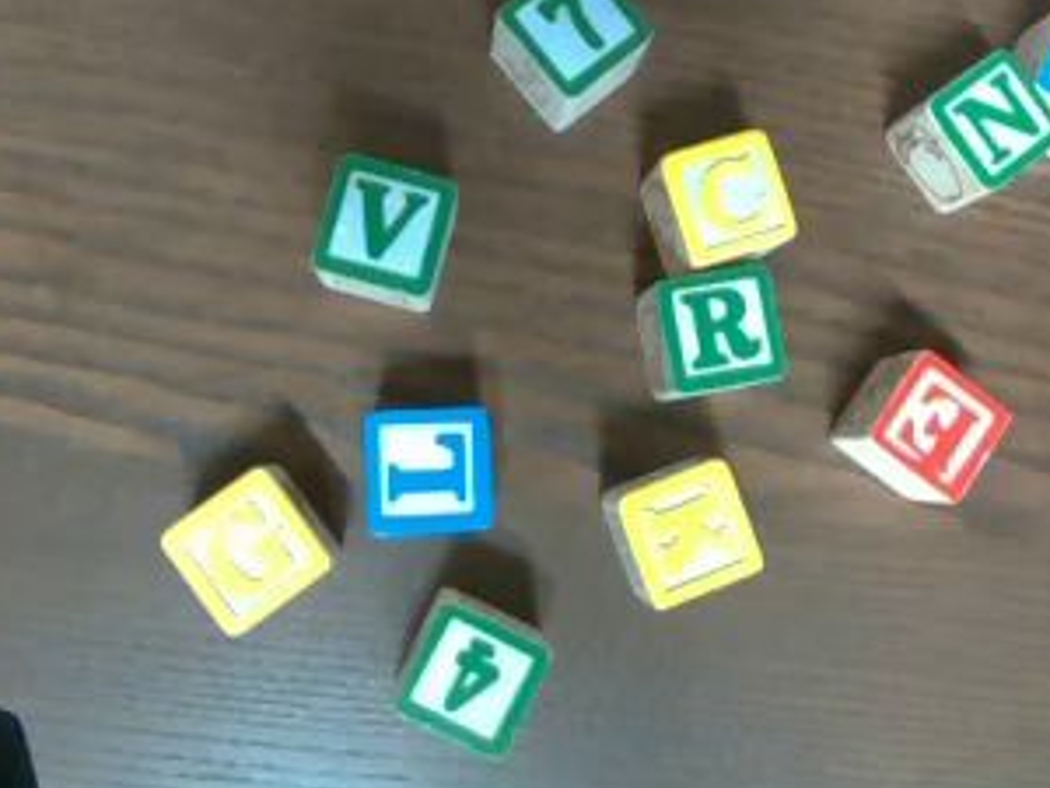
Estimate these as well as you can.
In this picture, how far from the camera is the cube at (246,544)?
Around 27.1 centimeters.
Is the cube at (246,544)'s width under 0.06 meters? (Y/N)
Y.
